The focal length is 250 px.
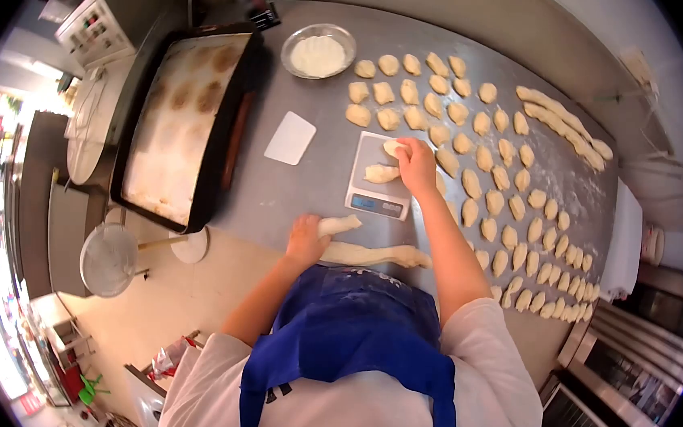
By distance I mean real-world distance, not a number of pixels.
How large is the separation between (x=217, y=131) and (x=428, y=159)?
1.590 feet

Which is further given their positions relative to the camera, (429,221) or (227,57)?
(227,57)

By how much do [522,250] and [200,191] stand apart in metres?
0.859

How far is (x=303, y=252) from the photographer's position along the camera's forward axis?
50.1cm

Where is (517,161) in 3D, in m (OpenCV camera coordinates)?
(0.488, -0.149, 0.551)

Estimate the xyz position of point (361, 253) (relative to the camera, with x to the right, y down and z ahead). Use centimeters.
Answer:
(4.8, 9.6, 58.3)

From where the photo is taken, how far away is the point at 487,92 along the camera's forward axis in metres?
0.548

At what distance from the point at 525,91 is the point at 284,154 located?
29.01 inches

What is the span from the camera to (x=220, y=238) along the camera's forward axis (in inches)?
53.79

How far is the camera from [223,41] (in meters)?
0.559

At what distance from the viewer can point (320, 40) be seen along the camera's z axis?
0.572 m

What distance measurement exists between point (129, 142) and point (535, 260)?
132.2cm

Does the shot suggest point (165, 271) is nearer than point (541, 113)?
No

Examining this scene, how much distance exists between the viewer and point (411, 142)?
48.5cm

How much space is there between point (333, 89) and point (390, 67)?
165 mm

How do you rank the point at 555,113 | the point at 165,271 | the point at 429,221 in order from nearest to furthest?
the point at 429,221, the point at 555,113, the point at 165,271

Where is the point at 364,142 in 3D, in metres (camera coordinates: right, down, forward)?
(0.054, -0.168, 0.566)

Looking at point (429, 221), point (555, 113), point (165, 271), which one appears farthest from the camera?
point (165, 271)

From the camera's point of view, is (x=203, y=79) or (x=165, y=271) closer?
(x=203, y=79)

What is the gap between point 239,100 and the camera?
1.831ft

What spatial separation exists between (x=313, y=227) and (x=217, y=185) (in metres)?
0.283

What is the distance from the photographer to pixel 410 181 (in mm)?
467

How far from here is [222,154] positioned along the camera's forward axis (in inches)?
22.48
